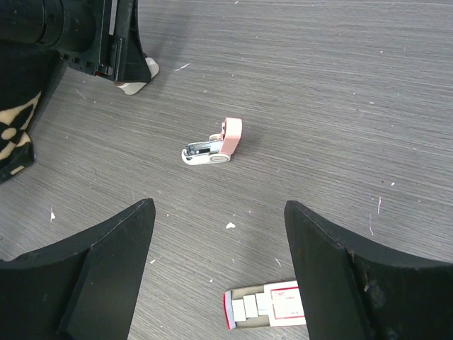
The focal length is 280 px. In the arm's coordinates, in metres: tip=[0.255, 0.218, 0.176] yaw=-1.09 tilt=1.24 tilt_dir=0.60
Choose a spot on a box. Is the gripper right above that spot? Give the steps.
Box: pixel (272, 304)
Spot straight below the gripper: (273, 239)
Gap right in the image: about -0.003 m
Gap up in the image: about -0.063 m
Image right, in the arm's axes = (cos(yaw), sin(yaw)) = (cos(-1.09), sin(-1.09)) = (0.462, -0.887)
Image up, in the arm's axes = (-sin(yaw), cos(yaw)) = (0.887, 0.462)
Move = gap right * image right + gap up * image up = -0.003 * (0.462, -0.887) + (-0.063) * (0.887, 0.462) = (-0.057, -0.026) m
Goal = tip + move = (0.255, 0.218) + (-0.057, -0.026) = (0.198, 0.192) m
Distance to move = sqrt((-0.057)^2 + (-0.026)^2) = 0.063 m
Lined up (within 0.02 m)? 0.063 >= 0.02, so no
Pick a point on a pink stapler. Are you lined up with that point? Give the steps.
Pink stapler: pixel (217, 150)
Spot straight below the gripper: (273, 239)
Gap right in the image: about -0.055 m
Gap up in the image: about 0.101 m
Image right, in the arm's axes = (cos(yaw), sin(yaw)) = (cos(-1.09), sin(-1.09)) = (0.462, -0.887)
Image up, in the arm's axes = (-sin(yaw), cos(yaw)) = (0.887, 0.462)
Move = gap right * image right + gap up * image up = -0.055 * (0.462, -0.887) + 0.101 * (0.887, 0.462) = (0.064, 0.095) m
Goal = tip + move = (0.255, 0.218) + (0.064, 0.095) = (0.319, 0.313) m
Distance to move = sqrt(0.064^2 + 0.095^2) = 0.115 m
Lined up (within 0.02 m)? 0.115 >= 0.02, so no
